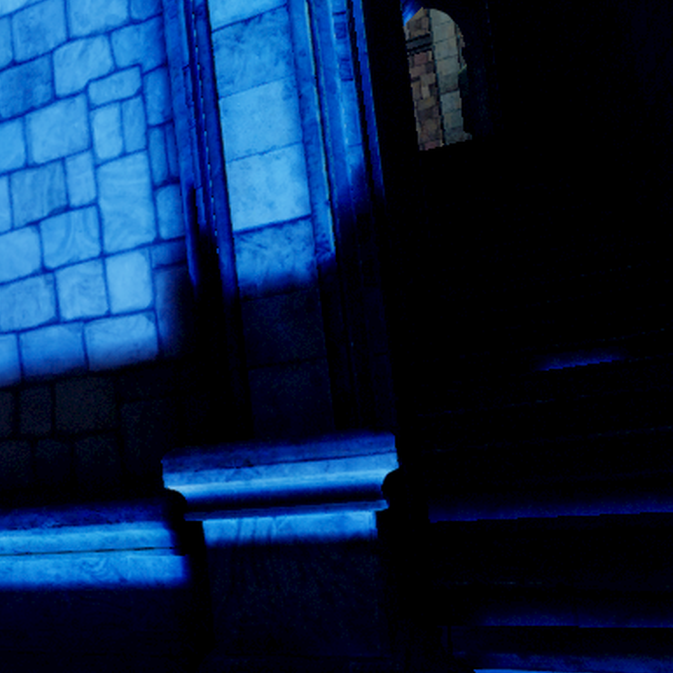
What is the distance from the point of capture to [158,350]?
3094mm

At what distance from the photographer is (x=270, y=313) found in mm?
2615

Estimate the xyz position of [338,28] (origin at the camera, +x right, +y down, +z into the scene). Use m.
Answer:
(-0.03, -1.43, 2.94)

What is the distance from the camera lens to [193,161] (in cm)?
299

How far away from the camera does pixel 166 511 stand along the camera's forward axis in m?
2.58

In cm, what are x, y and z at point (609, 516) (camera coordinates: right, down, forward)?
(151, 104, 333)

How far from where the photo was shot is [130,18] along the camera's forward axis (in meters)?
3.43

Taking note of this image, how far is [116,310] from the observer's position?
3.18 metres

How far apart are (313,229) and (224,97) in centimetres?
82

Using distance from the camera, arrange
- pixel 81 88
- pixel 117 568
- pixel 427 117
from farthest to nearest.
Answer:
pixel 427 117 > pixel 81 88 > pixel 117 568

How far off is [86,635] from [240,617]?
115cm

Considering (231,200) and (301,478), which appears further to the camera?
(231,200)

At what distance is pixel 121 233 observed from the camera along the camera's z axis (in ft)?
10.6

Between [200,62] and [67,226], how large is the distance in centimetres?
126

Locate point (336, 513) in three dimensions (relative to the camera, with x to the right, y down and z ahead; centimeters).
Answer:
(-1, 72, 221)

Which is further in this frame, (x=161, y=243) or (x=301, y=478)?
(x=161, y=243)

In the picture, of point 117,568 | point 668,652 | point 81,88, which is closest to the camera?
point 668,652

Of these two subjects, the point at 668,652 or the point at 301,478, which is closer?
the point at 301,478

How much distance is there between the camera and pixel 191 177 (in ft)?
10.2

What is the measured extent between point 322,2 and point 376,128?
634 millimetres

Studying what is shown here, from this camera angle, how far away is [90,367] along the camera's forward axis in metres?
3.15

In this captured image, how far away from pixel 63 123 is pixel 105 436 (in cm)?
193

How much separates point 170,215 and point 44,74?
132cm
